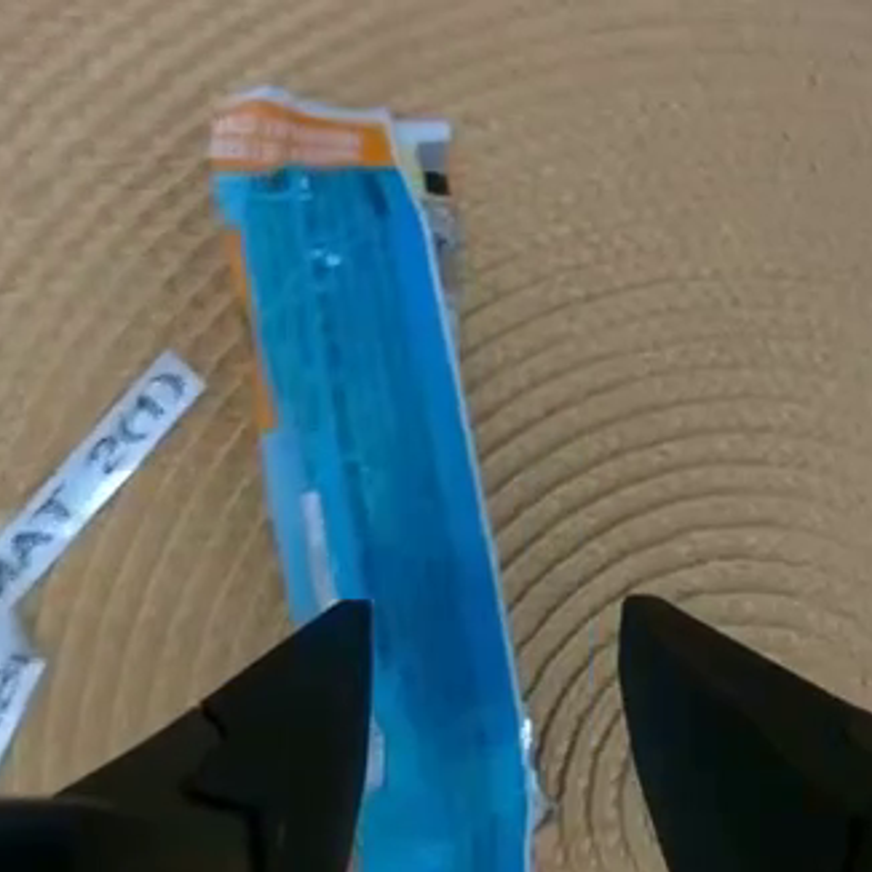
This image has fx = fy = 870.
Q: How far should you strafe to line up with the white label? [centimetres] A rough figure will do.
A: Left 7 cm.
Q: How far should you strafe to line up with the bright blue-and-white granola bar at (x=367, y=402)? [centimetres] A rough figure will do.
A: Left 2 cm.
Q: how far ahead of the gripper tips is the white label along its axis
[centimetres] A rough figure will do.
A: Approximately 4 cm.
